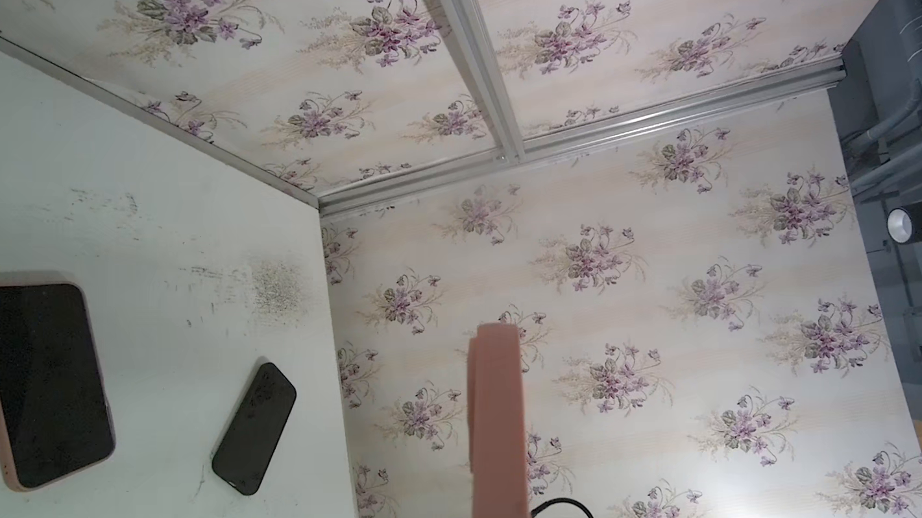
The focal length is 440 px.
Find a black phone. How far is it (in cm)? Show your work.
Position in the image: (248, 445)
Edges: (233, 417), (279, 439)
Size in the image = √((279 - 233)² + (439 - 417)²) = 51 px
Actual size ≈ 6.9 cm
Depth = focal length × actual size / size in the image = 440 × 6.9 / 51 = 59.5 cm
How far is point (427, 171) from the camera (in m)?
0.853
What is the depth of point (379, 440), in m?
0.862
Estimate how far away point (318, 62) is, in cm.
54.9
